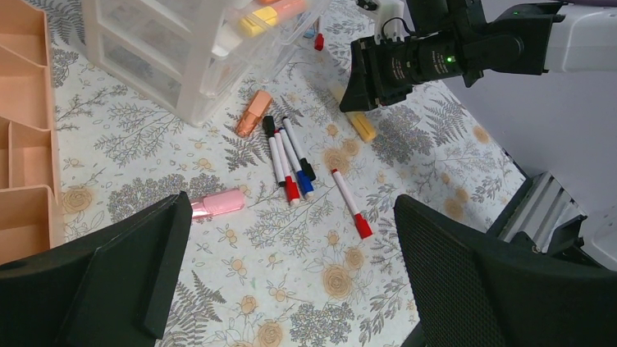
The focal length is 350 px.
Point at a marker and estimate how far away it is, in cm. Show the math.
Location: (359, 221)
Endpoints: (334, 169), (367, 236)
Apparent size = √((367 − 334)² + (236 − 169)²) = 75 px
Physical size ≈ 10.4 cm
Distance from the camera = focal length × physical size / apparent size = 350 × 10.4 / 75 = 48.5 cm
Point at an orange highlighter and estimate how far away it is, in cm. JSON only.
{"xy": [287, 8], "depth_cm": 39.8}
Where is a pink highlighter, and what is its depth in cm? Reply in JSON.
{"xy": [222, 203], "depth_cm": 41.3}
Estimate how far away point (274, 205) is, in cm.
45.3
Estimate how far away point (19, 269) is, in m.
0.07
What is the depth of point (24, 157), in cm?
35.2
